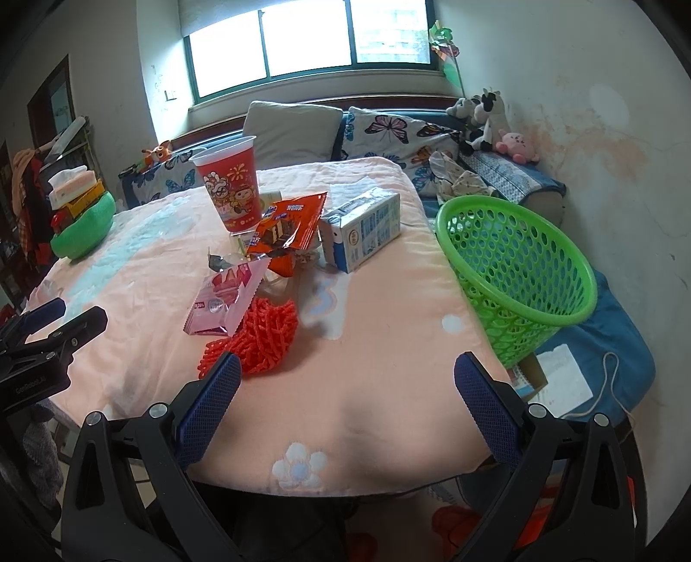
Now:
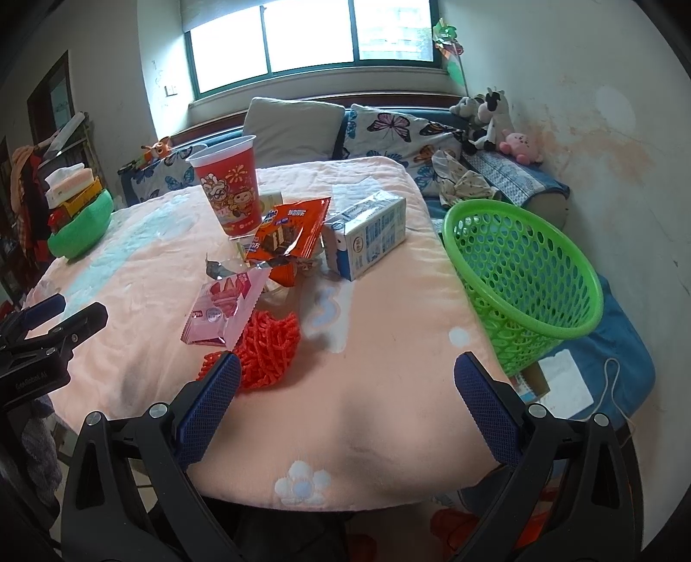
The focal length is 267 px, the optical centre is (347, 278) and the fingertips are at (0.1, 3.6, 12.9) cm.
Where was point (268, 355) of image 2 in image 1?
[267, 338]
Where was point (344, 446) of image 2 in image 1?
[340, 428]
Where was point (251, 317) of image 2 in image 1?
[252, 304]
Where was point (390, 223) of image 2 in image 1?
[385, 218]
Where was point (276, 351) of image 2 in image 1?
[274, 334]
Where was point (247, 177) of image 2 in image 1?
[248, 175]
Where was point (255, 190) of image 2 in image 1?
[256, 188]
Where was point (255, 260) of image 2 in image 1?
[255, 253]
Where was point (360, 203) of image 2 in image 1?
[356, 199]
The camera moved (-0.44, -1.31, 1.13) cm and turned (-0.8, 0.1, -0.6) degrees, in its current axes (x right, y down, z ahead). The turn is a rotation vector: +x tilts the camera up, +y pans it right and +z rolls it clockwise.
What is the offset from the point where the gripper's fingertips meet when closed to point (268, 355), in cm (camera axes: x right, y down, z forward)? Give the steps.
Same point in image 1: (267, 338)
Lens distortion: small
Without the rotation = (267, 338) rotated by (0.8, -0.1, 0.6) degrees = (266, 333)
Parallax in y = 333 - 355 = -22 px
Pixels from centre = 333 - 278 = 55 px
Depth = (focal length * move down - pixels from centre * move ahead) / parallax = (267 * (-1.31) - 55 * 1.13) / (-22) = (-349.77 - 62.15) / (-22) = -411.92 / (-22) = 18.7 cm
Right of the camera: about -5.9 cm
Down from the camera: about 5.7 cm
Offset = (right, down, depth) - fingertips = (-5.9, 5.7, 18.7) - (0.1, 3.6, 12.9) = (-6.0, 2.1, 5.8) cm
Is that point where the fingertips would close? no
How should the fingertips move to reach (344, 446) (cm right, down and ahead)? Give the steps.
Same point in image 1: (340, 428)
Lens distortion: too large to triangulate
Estimated depth: about 17.0 cm
Right of the camera: about -0.3 cm
Down from the camera: about 12.4 cm
Offset = (right, down, depth) - fingertips = (-0.3, 12.4, 17.0) - (0.1, 3.6, 12.9) = (-0.4, 8.8, 4.1) cm
Is that point where the fingertips would close? no
